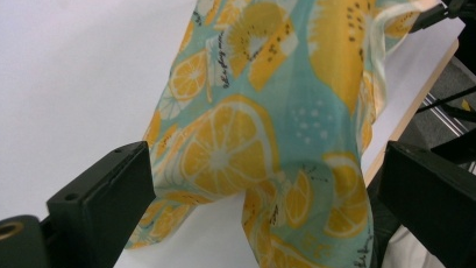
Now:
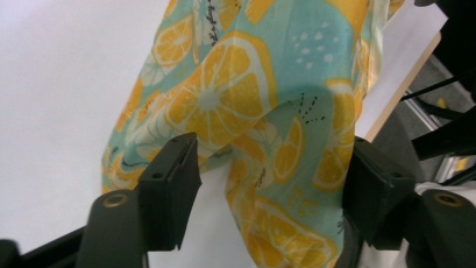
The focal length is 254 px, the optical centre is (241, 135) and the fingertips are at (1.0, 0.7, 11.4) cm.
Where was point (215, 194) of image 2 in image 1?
[232, 218]
